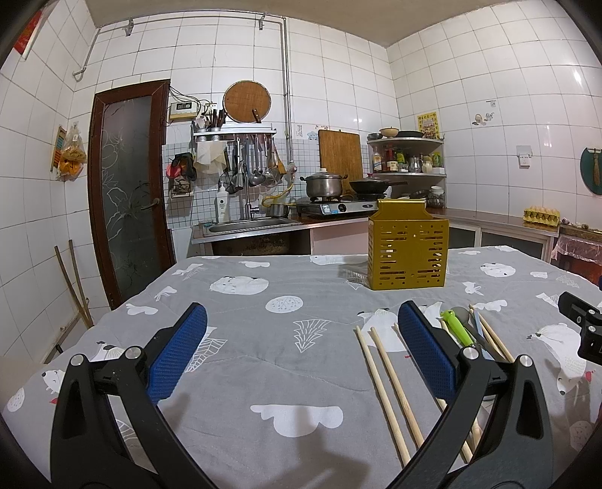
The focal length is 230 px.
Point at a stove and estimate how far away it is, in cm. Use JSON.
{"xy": [320, 207], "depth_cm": 134.5}
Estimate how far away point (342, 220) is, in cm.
130.9
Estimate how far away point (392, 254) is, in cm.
39.7
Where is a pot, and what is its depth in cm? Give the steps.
Position in the image: (367, 186)
Endpoints: (350, 185), (389, 185)
Size in pixels = 389 - 350 = 39 px
Real size ≈ 29.3 cm
Distance from the camera = focal length × real size / size in pixels = 230 × 29.3 / 39 = 172.8 cm
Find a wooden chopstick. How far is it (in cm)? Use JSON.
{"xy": [387, 364], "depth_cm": 21.5}
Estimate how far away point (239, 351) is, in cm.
25.6
